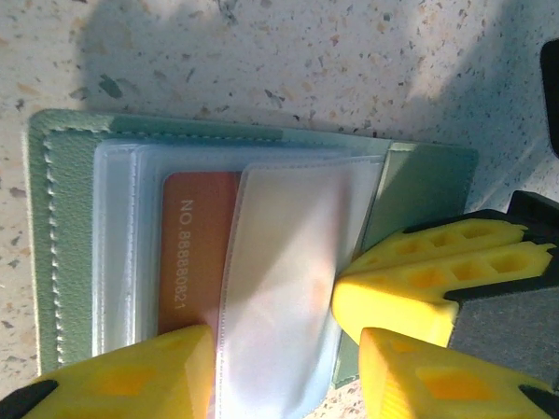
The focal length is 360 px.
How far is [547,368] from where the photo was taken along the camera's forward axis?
9.7 centimetres

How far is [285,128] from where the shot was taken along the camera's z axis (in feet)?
0.33

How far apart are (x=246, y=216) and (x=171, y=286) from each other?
25mm

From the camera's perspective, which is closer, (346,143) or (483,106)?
(346,143)

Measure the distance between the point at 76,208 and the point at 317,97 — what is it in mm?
69

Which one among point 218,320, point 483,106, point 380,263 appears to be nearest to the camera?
point 218,320

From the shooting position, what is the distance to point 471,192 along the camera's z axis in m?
0.17

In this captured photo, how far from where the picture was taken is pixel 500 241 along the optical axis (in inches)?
4.59

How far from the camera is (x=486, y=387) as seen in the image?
6.2 centimetres

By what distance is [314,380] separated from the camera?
0.14 m

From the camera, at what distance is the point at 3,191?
0.07m

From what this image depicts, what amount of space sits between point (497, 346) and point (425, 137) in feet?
0.25

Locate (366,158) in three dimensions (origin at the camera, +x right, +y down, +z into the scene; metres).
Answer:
(0.028, -0.017, 0.119)

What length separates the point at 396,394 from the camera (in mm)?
64

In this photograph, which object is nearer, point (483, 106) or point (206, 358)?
point (206, 358)

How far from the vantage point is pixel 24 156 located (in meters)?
0.07

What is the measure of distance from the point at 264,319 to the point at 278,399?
3.7cm

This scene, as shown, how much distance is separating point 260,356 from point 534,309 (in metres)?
0.08

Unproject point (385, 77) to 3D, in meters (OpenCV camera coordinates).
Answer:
(0.034, -0.042, 0.116)

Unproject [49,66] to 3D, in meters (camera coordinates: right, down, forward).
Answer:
(-0.043, -0.027, 0.068)

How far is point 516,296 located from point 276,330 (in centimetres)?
6.7

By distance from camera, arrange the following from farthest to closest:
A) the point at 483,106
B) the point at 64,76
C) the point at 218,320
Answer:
the point at 483,106 > the point at 218,320 > the point at 64,76

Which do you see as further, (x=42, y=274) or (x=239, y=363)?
(x=239, y=363)
